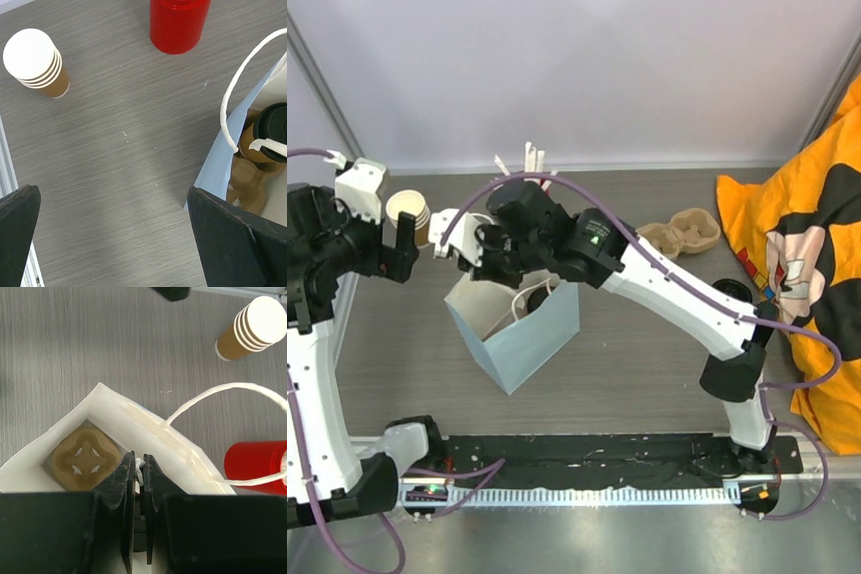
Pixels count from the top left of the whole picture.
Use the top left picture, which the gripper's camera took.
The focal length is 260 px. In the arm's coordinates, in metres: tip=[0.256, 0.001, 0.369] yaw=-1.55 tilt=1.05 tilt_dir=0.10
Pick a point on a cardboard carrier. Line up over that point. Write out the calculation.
Cardboard carrier: pixel (246, 187)
Spot straight below the gripper: (142, 197)
Gap right in the picture ≈ 0.183 m
Gap up in the picture ≈ 0.016 m
Picture right, in the arm's axes = (cos(yaw), sin(yaw)) = (cos(-1.55), sin(-1.55)) = (0.021, -1.000)
Picture up, in the arm's axes = (-sin(yaw), cos(yaw)) = (1.000, 0.021)
Move = gap right × picture right + gap up × picture up = 0.183 × (0.021, -1.000) + 0.016 × (1.000, 0.021) = (0.020, -0.183) m
New position = tip + move = (0.256, 0.001) + (0.020, -0.183) = (0.276, -0.182) m
Length of the move = √(0.020² + (-0.183)²) = 0.184 m
Lined up before the move (within 0.02 m)? 0.184 ≥ 0.02, so no
